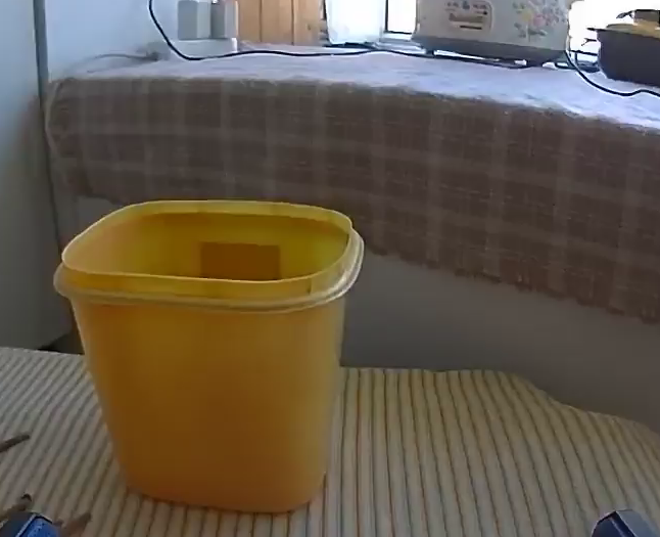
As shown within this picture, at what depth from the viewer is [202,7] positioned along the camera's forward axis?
73.8 cm

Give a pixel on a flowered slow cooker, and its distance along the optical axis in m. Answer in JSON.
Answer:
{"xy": [492, 2], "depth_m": 0.816}

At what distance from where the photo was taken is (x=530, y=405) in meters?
0.41

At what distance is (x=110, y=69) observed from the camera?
0.65m

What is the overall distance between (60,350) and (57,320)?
0.04m

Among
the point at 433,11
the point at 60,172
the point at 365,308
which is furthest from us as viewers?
the point at 433,11

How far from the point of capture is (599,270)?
406 mm

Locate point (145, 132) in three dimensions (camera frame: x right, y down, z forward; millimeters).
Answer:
(-174, -132, 574)

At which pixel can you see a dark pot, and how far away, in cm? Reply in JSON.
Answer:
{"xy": [646, 55], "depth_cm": 80.0}

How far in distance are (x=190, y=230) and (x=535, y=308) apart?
24.9 cm

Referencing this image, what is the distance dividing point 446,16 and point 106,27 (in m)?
0.47

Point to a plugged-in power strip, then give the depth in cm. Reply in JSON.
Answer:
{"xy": [206, 28], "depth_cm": 75.2}

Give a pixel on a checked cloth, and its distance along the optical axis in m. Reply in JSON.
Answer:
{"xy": [544, 186], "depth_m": 0.410}

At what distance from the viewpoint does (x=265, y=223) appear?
0.35m

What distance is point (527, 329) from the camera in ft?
1.47

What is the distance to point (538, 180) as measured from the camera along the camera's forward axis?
41.1cm

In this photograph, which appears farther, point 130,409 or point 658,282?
point 658,282

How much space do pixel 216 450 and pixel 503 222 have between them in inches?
10.10

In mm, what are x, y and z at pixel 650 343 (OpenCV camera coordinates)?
(226, 48, 402)

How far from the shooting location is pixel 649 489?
0.32 meters

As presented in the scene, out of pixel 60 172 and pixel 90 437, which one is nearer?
pixel 90 437
